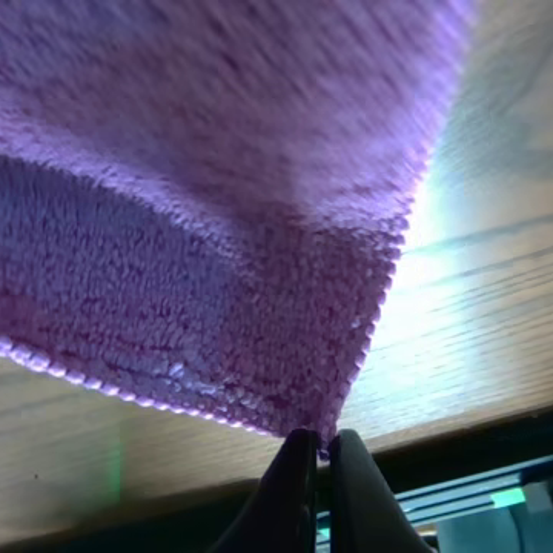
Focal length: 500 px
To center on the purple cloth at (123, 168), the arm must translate left.
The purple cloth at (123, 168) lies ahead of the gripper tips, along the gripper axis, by 0.04 metres.
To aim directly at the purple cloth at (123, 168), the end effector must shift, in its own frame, up.
